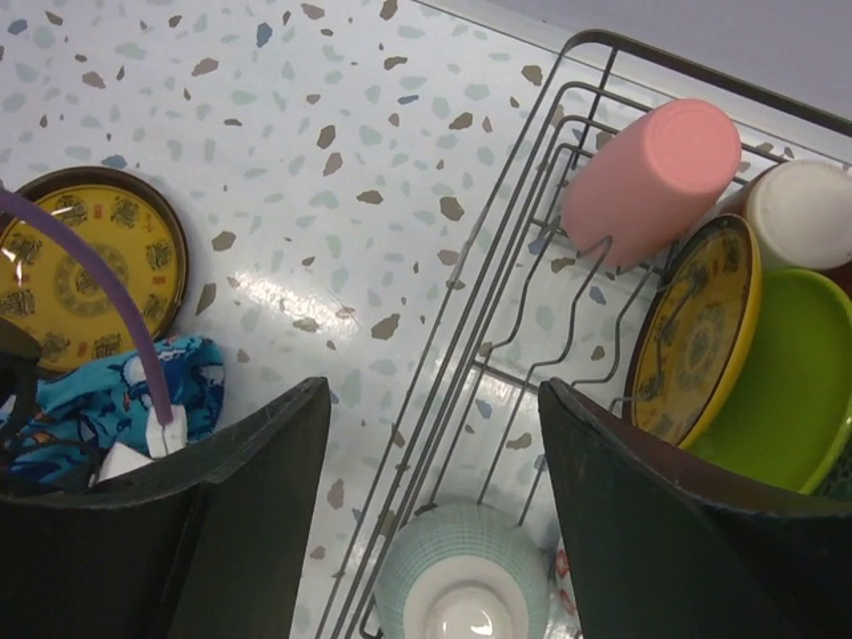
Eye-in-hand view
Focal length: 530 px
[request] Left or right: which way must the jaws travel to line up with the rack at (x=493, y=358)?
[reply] Right
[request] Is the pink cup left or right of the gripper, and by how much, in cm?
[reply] Right: 11.4 centimeters
